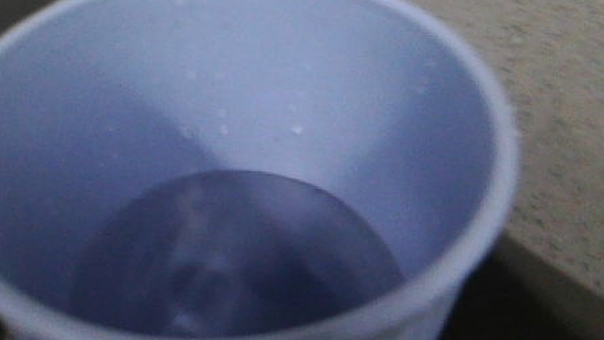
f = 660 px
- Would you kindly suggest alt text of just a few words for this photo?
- Looking into a pale blue cup
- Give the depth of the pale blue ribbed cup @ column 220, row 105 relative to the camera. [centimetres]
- About 13.5 centimetres
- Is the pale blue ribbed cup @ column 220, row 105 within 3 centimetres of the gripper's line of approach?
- Yep
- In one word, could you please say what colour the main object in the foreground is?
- Blue
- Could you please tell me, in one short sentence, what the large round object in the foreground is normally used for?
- It is normally used for holding liquids, such as drinks.
